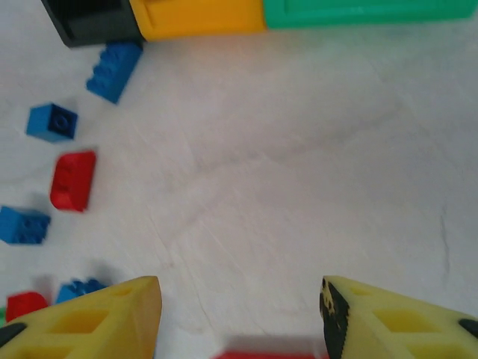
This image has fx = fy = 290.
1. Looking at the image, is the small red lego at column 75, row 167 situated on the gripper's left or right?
left
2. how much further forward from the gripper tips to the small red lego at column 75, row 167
approx. 0.19 m
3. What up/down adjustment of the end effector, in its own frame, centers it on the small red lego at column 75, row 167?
down 0.04 m
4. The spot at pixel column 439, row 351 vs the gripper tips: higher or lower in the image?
lower
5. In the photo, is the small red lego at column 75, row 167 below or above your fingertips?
above
